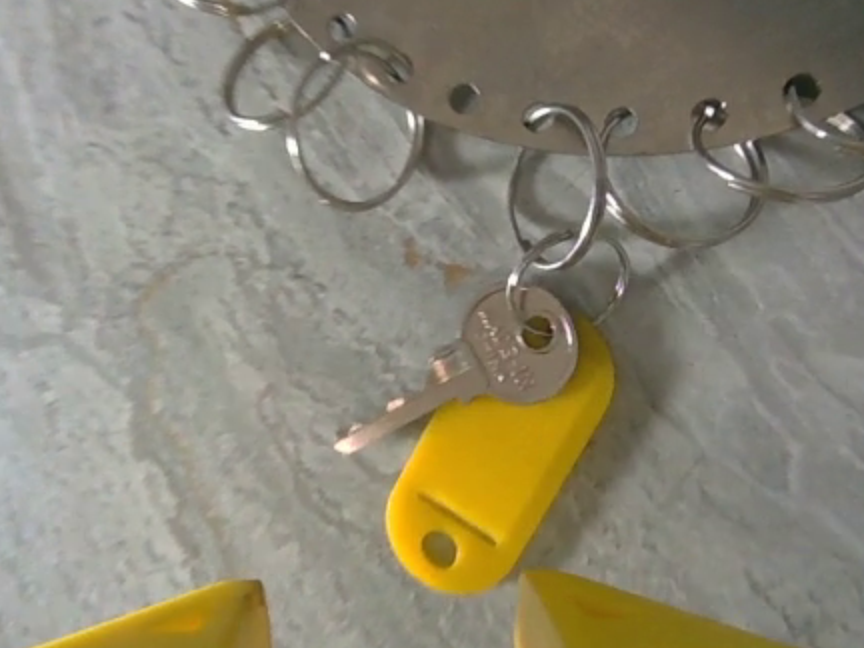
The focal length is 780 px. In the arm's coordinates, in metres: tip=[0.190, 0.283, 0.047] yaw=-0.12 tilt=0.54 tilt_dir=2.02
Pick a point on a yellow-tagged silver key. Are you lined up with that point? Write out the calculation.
Yellow-tagged silver key: at (495, 435)
Where the gripper would land: (451, 546)
Error right in the image ≈ 0.008 m
Error up in the image ≈ 0.018 m
Image right, in the arm's axes = (cos(yaw), sin(yaw)) = (cos(-0.12), sin(-0.12)) = (0.993, -0.120)
Image up, in the arm's axes = (-sin(yaw), cos(yaw)) = (0.120, 0.993)
Move = error right × image right + error up × image up = 0.008 × (0.993, -0.120) + 0.018 × (0.120, 0.993) = (0.010, 0.017) m
Target = tip + move = (0.190, 0.283) + (0.010, 0.017) = (0.200, 0.300) m
Distance to move = √(0.010² + 0.017²) = 0.01972 m
Lined up (within 0.02 m)? 0.01972 < 0.02, so yes
